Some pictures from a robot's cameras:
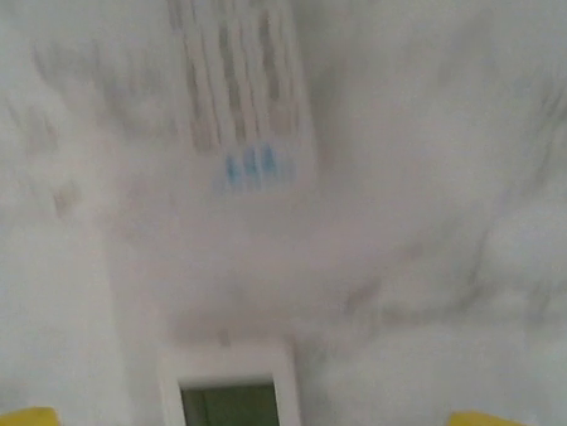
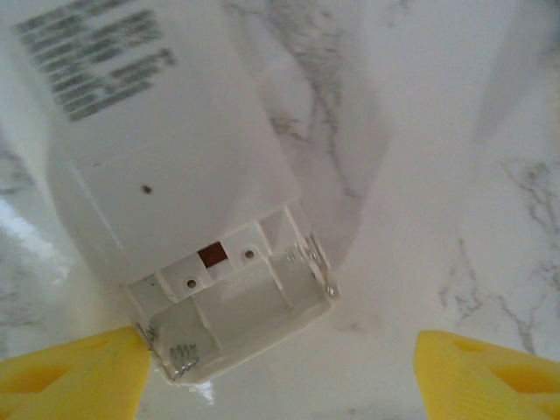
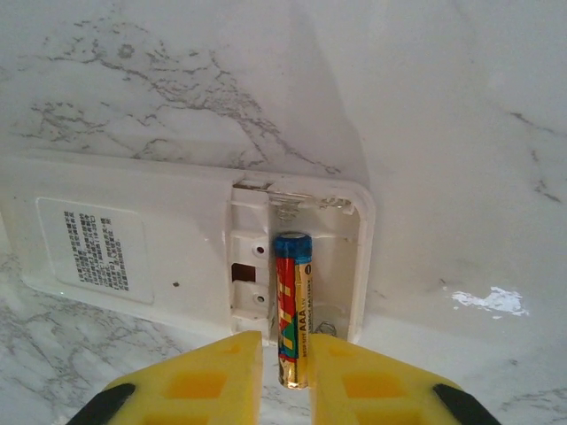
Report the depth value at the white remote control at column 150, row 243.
101 mm.
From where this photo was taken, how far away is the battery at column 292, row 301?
94 mm.
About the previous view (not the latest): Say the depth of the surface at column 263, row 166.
80 mm.
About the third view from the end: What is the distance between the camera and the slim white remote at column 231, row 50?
179 mm.
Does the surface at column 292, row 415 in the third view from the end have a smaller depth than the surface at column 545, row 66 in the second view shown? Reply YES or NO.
NO.
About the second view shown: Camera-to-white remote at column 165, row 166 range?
75 mm.
